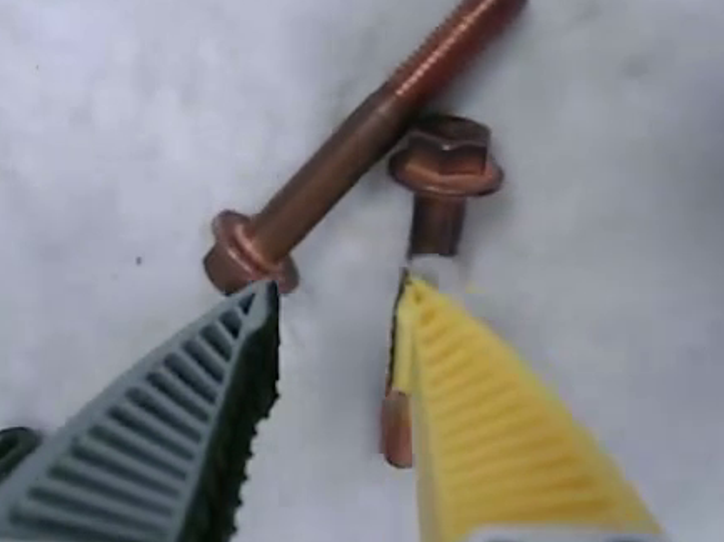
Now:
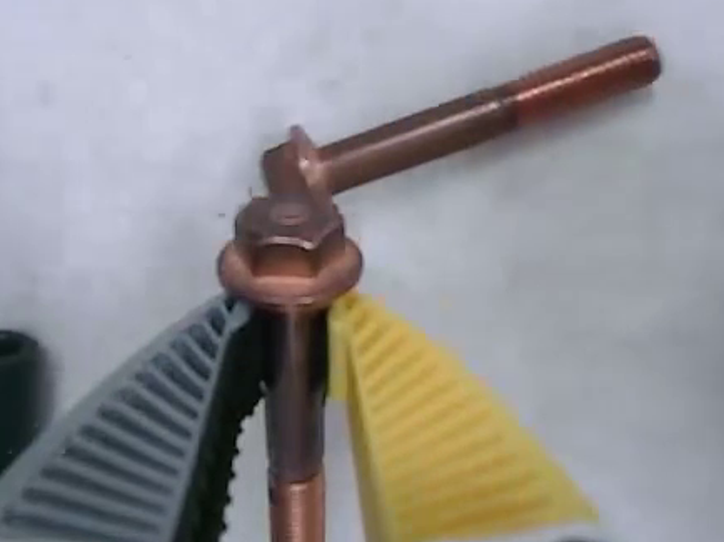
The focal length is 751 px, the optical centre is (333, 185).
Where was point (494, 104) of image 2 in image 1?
moved
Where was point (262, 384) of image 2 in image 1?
on the gripper
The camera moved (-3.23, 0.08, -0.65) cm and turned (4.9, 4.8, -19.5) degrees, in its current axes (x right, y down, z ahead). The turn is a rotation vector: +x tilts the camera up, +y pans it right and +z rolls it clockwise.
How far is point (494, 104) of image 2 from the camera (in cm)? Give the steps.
In image 1: it moved, so can't triangulate
Depth ≈ 14.2 cm
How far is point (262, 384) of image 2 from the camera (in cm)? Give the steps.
In image 1: it moves with the camera, so can't triangulate
Depth ≈ 11.8 cm
